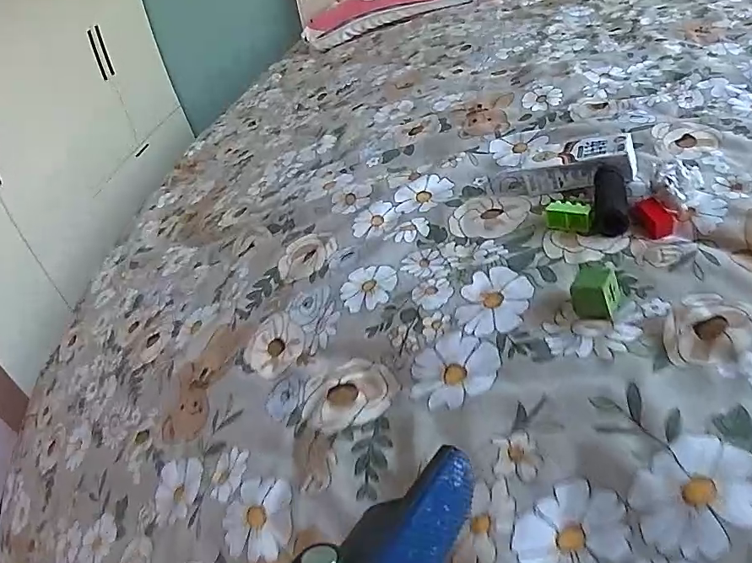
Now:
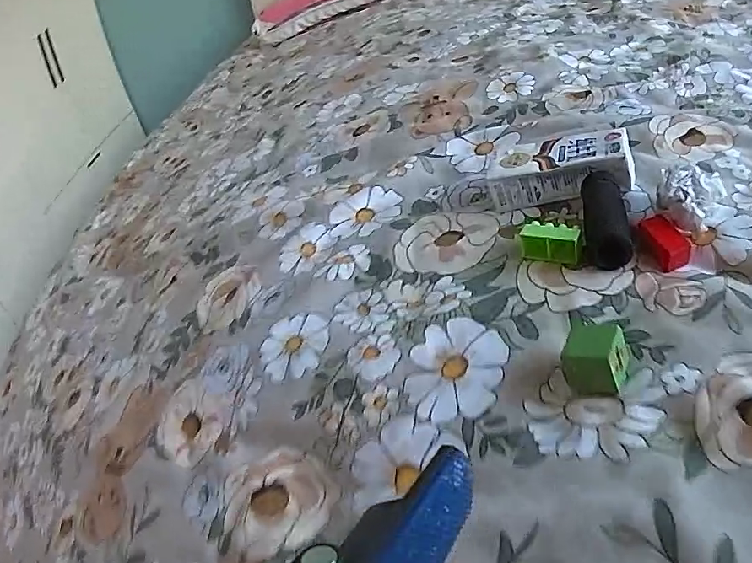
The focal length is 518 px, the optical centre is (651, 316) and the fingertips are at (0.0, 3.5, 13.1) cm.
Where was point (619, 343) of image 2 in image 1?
[612, 282]
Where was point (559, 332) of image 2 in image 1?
[570, 277]
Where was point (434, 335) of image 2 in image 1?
[479, 278]
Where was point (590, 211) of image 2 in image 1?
[599, 195]
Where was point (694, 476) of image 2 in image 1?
[658, 370]
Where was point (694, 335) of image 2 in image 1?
[668, 280]
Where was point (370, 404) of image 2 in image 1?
[429, 325]
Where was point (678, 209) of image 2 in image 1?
[664, 193]
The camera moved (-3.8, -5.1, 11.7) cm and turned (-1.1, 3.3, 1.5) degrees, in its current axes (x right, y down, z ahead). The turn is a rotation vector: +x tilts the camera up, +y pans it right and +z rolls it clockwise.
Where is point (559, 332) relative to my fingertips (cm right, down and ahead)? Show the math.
Same point in image 1: (570, 277)
Lens distortion: small
Corrected for the turn = (570, 277) rotated by (1.1, -3.3, -1.5) degrees = (538, 269)
Shift in y = 269 - 332 = -63 px
Pixels from centre = 269 - 316 = -47 px
Depth = (focal length × move down - pixels from centre × move ahead) / shift = (518 × (-5.1) - (-47) × 11.7) / (-63) = (-2641.8 - (-549.9)) / (-63) = -2091.9 / (-63) = 33.2 cm
Right of the camera = (x - centre x) × depth / focal length = (559 - 651) × 33.2 / 518 = -5.9 cm
Down from the camera = (y - centre y) × depth / focal length = (332 - 316) × 33.2 / 518 = 1.0 cm
From the fingertips = (right, down, depth) - fingertips = (-5.9, 1.0, 33.2) - (0.0, 3.5, 13.1) = (-5.9, -2.5, 20.1) cm
Between the fingers? no
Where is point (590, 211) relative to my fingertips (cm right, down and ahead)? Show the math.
Same point in image 1: (599, 195)
Lens distortion: too large to triangulate
Estimated depth ≈ 37.0 cm
Right of the camera ≈ -4.5 cm
Down from the camera ≈ -7.7 cm
From the fingertips = (right, down, depth) - fingertips = (-4.5, -7.7, 37.0) - (0.0, 3.5, 13.1) = (-4.5, -11.2, 23.9) cm
Between the fingers? no
